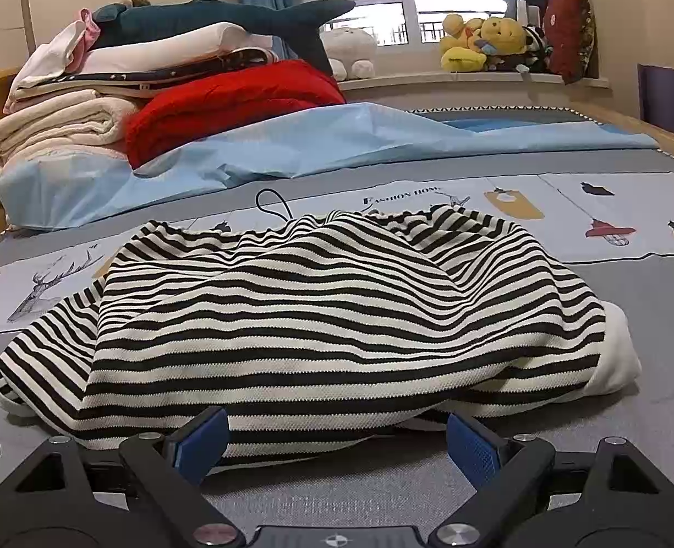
**Question:** i need the depth for the light blue sheet @ (287, 147)
A) 34in
B) 21in
C) 56in
**Answer:** A

**Question:** Is the surface at (28, 473) further away from the camera than the red blanket @ (232, 103)?
A) Yes
B) No
**Answer:** B

**Question:** farther from camera: the surface at (593, 176) or the surface at (191, 124)?
A) the surface at (593, 176)
B) the surface at (191, 124)
**Answer:** B

**Question:** Tell me: the surface at (485, 147) or the surface at (612, 178), which is nearer the camera?
A) the surface at (612, 178)
B) the surface at (485, 147)
**Answer:** A

**Question:** How far from the camera would you say the surface at (308, 130) is?
A) 61in
B) 108in
C) 34in
D) 19in
**Answer:** C

